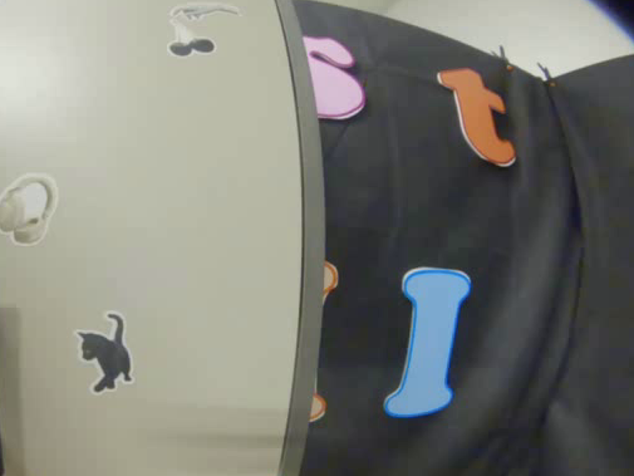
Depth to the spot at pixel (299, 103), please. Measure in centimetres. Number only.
31.2
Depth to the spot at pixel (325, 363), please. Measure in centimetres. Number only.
68.1
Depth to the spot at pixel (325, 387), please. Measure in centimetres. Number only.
67.8
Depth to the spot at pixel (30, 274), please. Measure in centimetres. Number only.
21.7
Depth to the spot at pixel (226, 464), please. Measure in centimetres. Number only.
24.0
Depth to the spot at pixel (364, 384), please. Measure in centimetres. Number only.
69.5
